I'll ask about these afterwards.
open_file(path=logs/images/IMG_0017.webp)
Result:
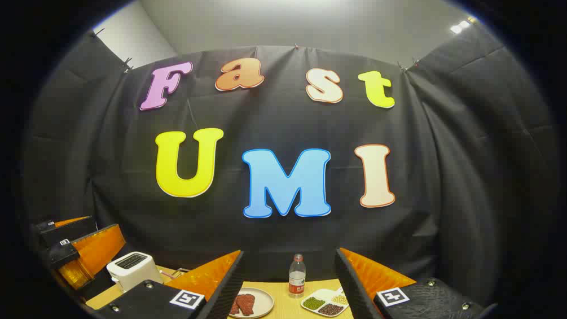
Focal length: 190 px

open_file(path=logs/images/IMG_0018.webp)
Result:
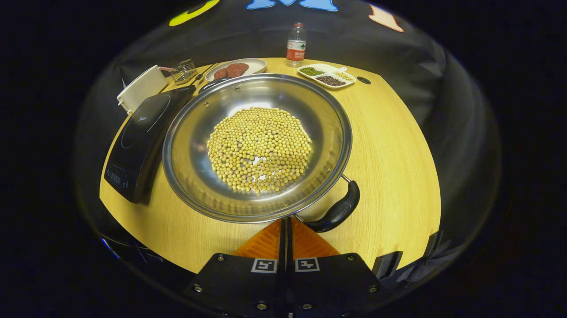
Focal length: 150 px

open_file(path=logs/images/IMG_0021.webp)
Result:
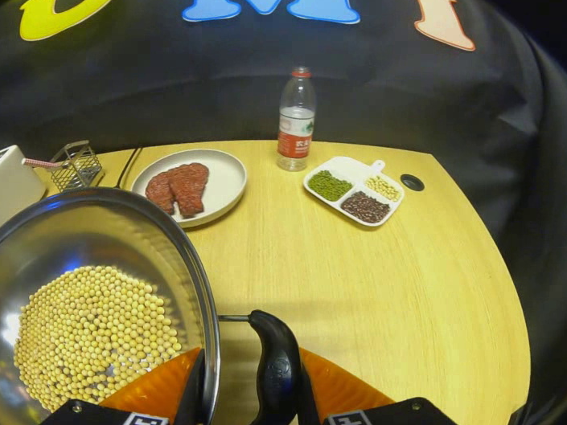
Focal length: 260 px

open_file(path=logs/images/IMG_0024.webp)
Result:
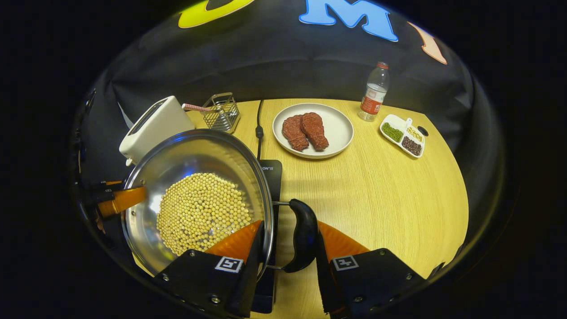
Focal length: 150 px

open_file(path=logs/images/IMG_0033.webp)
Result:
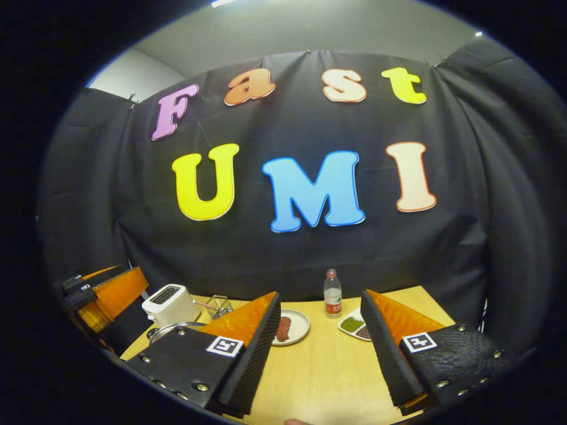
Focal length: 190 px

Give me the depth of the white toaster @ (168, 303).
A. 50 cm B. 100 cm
A
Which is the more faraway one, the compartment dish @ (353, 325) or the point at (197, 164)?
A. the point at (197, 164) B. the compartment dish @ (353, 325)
A
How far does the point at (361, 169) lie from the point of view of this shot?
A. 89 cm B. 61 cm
B
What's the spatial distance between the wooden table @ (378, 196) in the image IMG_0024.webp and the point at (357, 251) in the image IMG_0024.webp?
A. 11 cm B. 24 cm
B
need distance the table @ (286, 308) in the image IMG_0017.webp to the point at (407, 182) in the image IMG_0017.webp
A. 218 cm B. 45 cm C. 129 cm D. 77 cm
D
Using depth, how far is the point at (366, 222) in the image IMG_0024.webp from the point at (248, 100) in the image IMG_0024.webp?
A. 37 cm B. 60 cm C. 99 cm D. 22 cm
B
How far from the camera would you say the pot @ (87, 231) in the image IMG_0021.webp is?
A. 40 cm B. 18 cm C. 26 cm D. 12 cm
B
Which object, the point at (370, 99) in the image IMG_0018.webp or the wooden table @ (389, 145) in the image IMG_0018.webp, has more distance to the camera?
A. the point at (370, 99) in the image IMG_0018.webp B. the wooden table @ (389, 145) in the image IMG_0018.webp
A
